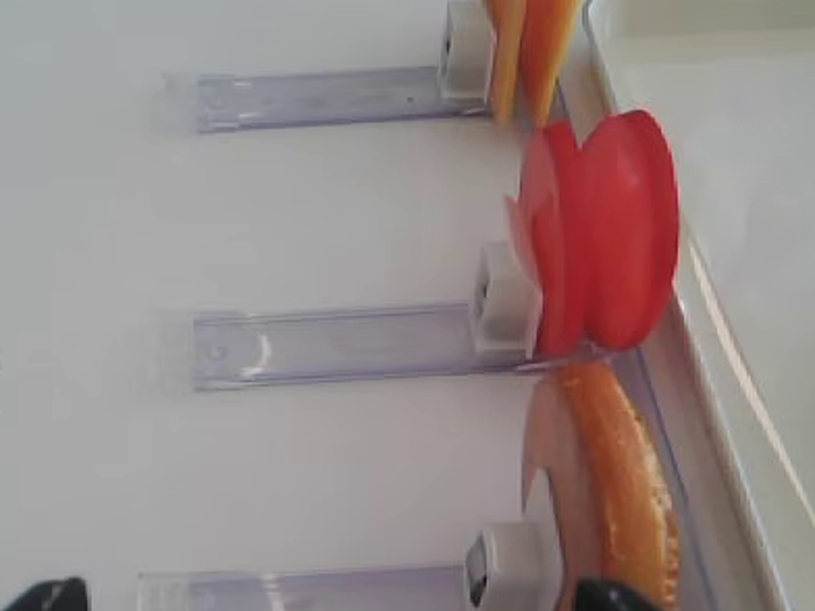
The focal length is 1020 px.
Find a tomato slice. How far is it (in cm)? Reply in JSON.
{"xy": [631, 200], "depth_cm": 32.9}
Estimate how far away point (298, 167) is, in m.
0.459
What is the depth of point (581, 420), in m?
0.260
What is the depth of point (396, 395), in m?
0.382
